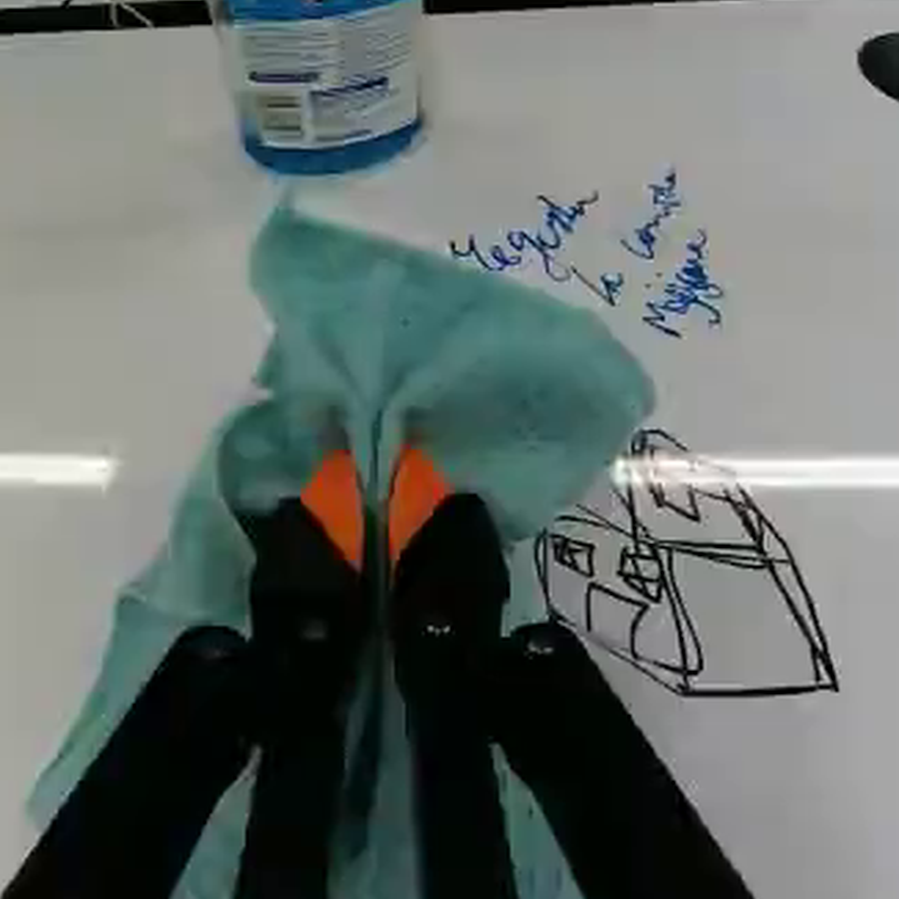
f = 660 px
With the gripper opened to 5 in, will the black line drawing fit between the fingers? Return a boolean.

true

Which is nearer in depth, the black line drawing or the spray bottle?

the black line drawing

